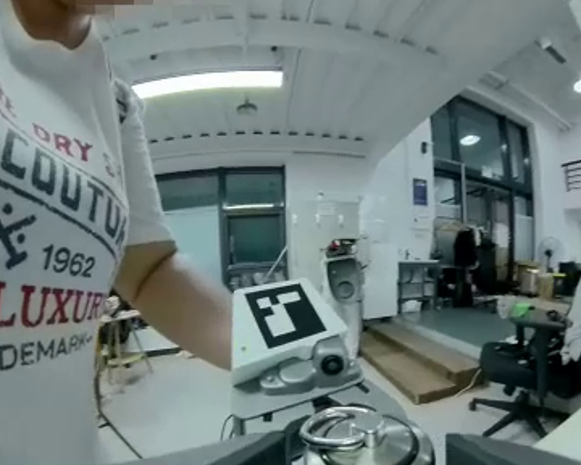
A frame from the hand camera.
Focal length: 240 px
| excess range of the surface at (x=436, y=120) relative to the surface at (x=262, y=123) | 2.8 ft. |
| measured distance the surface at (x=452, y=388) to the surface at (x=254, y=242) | 10.0 ft. |
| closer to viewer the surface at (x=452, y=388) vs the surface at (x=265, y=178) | The surface at (x=452, y=388). |
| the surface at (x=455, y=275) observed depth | 11.1 ft. |
